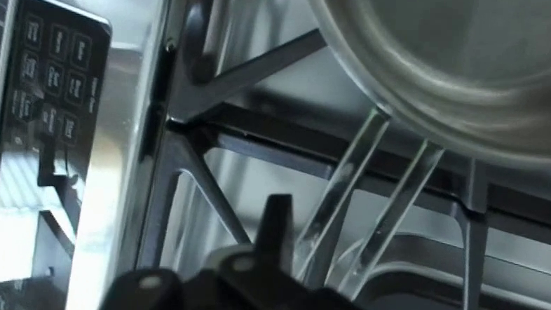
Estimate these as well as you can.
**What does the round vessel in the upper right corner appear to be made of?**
Shiny metal

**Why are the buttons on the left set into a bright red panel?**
The panel holding the buttons is black, not bright red.

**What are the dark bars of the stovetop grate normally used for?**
Supporting cookware above the burners

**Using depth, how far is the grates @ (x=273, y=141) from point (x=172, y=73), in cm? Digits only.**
6.7

